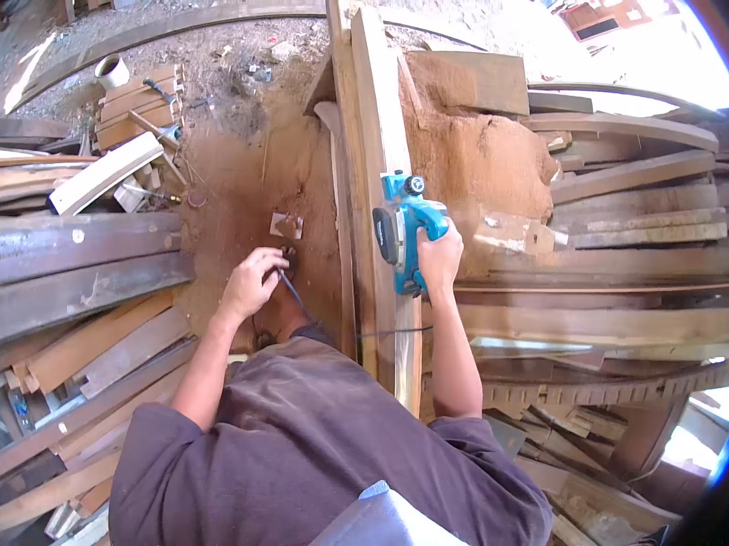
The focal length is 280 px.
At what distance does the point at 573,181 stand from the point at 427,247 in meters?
1.18

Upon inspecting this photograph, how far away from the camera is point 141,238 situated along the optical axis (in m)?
0.84

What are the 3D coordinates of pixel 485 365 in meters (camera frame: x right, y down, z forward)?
(0.599, 0.448, 1.237)

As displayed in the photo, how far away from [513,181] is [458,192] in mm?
243

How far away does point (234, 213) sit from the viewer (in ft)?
4.01

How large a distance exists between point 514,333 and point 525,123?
37.96 inches

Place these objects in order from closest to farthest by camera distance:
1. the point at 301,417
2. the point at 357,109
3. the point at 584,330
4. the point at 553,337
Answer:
the point at 301,417 < the point at 357,109 < the point at 584,330 < the point at 553,337

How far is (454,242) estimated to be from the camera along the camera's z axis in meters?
0.48

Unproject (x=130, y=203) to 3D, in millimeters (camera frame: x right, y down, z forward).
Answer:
(-998, -298, 868)

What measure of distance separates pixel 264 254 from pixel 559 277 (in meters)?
1.05

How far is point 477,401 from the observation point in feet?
1.41

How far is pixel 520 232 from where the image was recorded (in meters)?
0.98

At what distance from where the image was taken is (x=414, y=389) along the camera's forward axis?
681 millimetres

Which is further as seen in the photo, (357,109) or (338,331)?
(338,331)

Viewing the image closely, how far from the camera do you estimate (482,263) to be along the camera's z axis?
43.36 inches

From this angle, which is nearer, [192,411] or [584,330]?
[192,411]

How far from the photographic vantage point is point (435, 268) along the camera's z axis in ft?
1.55

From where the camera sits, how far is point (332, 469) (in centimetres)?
21.3

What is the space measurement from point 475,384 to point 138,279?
107.9 centimetres

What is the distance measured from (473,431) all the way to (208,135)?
149.7 centimetres

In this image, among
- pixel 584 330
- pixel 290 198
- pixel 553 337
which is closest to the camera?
pixel 584 330

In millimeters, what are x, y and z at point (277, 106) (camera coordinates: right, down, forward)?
(-416, -836, 1175)

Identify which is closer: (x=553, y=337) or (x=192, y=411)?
(x=192, y=411)
